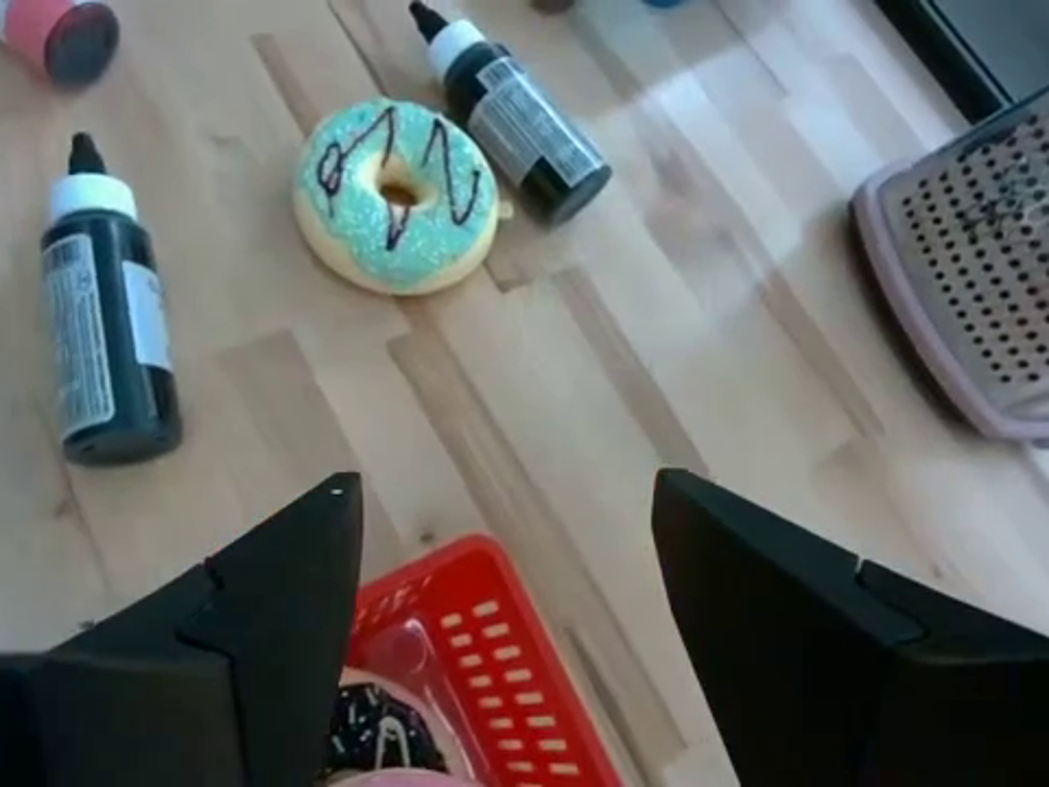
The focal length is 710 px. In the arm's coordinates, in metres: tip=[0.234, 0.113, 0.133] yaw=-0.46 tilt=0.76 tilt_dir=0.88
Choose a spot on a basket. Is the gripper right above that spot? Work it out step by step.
Basket: at (473, 654)
Spot straight below the gripper: (424, 577)
Gap right in the picture ≈ 0.020 m
Gap up in the picture ≈ -0.019 m
Picture right, in the arm's axes = (cos(yaw), sin(yaw)) = (cos(-0.46), sin(-0.46)) = (0.896, -0.444)
Picture up, in the arm's axes = (-sin(yaw), cos(yaw)) = (0.444, 0.896)
Move = gap right × picture right + gap up × picture up = 0.020 × (0.896, -0.444) + (-0.019) × (0.444, 0.896) = (0.009, -0.026) m
Goal = tip + move = (0.234, 0.113) + (0.009, -0.026) = (0.243, 0.087) m
Distance to move = √(0.009² + (-0.026)²) = 0.028 m
Lined up (within 0.02 m)? 0.028 ≥ 0.02, so no
